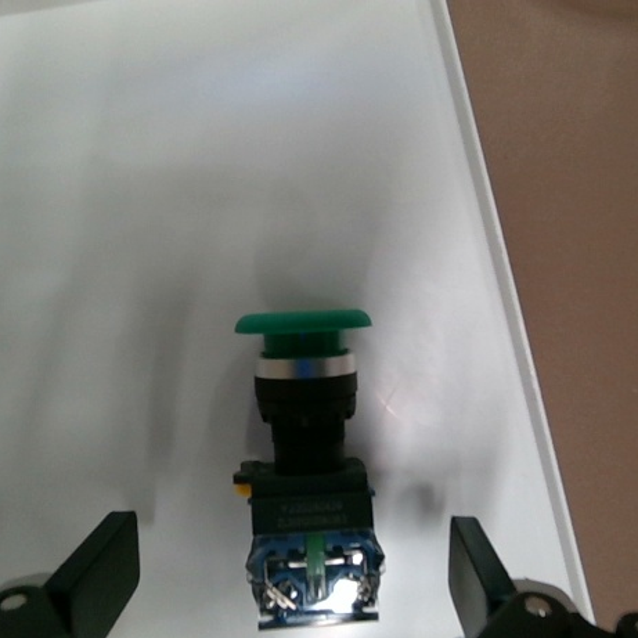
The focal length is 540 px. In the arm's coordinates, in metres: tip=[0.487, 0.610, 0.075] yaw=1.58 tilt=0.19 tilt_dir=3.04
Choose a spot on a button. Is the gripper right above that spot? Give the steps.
Button: pixel (305, 465)
Spot straight below the gripper: (298, 529)
Gap right in the picture ≈ 0.002 m
Gap up in the picture ≈ 0.022 m
Picture right, in the arm's axes = (cos(yaw), sin(yaw)) = (cos(1.58), sin(1.58)) = (-0.009, 1.000)
Picture up, in the arm's axes = (-sin(yaw), cos(yaw)) = (-1.000, -0.009)
Move = gap right × picture right + gap up × picture up = 0.002 × (-0.009, 1.000) + 0.022 × (-1.000, -0.009) = (-0.022, 0.002) m
Goal = tip + move = (0.487, 0.610) + (-0.022, 0.002) = (0.465, 0.612) m
Length of the move = √((-0.022)² + 0.002²) = 0.022 m
Lined up (within 0.02 m)? 0.022 ≥ 0.02, so no
